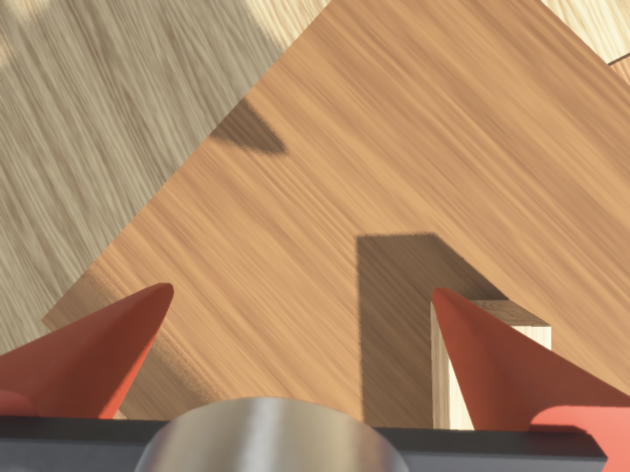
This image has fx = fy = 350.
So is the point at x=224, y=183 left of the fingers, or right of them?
Left.

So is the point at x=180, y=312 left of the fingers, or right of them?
Left.

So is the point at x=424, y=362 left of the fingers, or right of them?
Right.

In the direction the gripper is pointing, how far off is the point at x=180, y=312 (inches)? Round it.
3 in.

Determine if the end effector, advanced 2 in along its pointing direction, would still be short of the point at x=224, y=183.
Yes.

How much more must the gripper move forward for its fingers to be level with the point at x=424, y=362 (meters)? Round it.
0.05 m.

